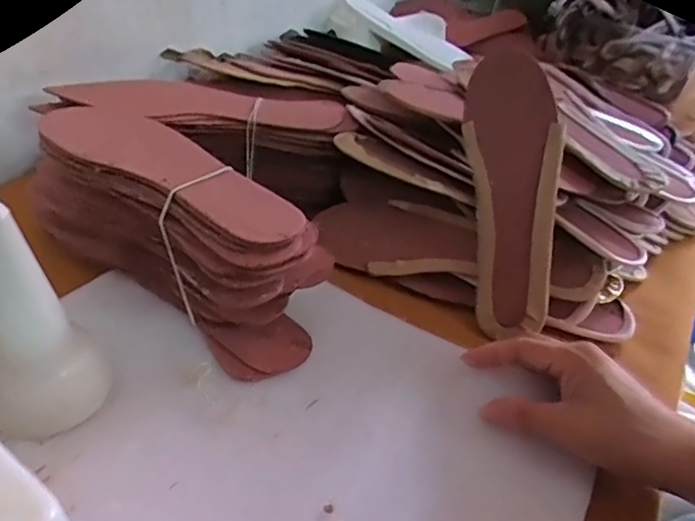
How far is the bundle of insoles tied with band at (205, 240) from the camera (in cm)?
40.6
